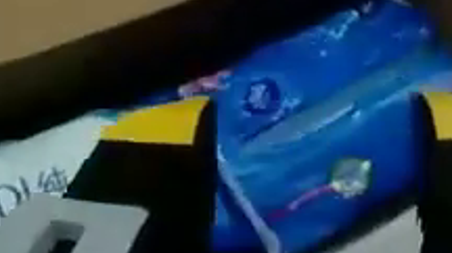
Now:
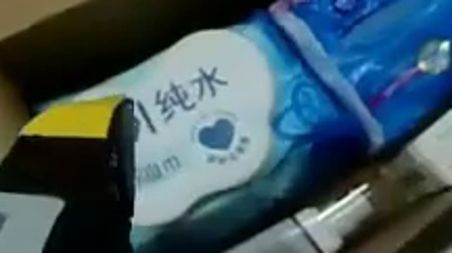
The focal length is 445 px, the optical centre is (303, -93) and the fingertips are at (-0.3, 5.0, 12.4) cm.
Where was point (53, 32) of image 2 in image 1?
out of view
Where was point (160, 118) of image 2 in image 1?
[37, 202]
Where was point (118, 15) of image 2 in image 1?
[32, 78]
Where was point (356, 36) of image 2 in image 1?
[261, 144]
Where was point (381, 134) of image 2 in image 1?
[279, 248]
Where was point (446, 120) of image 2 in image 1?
[354, 250]
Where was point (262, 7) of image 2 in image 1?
[171, 88]
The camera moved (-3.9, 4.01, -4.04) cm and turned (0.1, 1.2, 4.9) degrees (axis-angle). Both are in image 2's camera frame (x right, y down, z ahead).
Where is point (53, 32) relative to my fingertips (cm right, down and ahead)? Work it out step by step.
Match in image 1: out of view, so can't triangulate
Estimated depth ≈ 17.4 cm
Right of the camera ≈ -11.4 cm
Down from the camera ≈ 5.7 cm
Offset = (right, down, depth) − fingertips = (-11.4, 5.7, 17.4) − (-0.3, 5.0, 12.4) = (-11.1, 0.7, 5.0) cm
Between the fingers? no
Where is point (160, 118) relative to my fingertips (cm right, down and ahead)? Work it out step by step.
Match in image 1: (37, 202)
Lens distortion: too large to triangulate
Estimated depth ≈ 16.9 cm
Right of the camera ≈ -6.2 cm
Down from the camera ≈ 9.1 cm
Offset = (right, down, depth) − fingertips = (-6.2, 9.1, 16.9) − (-0.3, 5.0, 12.4) = (-5.9, 4.1, 4.5) cm
Between the fingers? no
